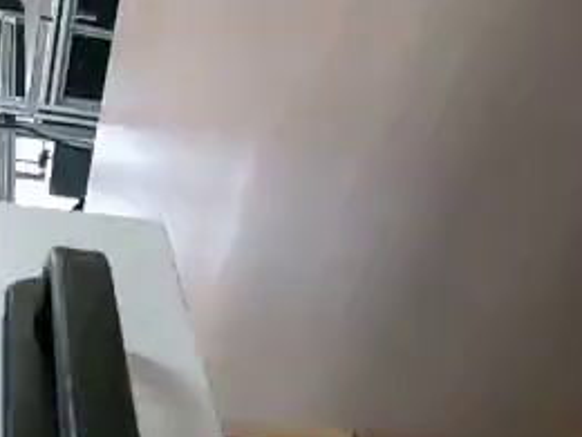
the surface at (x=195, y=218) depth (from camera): 730mm
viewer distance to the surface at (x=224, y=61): 702mm
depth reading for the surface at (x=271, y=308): 533mm
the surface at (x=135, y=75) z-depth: 1100mm
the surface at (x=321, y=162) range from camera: 488mm
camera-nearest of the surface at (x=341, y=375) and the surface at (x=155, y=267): the surface at (x=155, y=267)
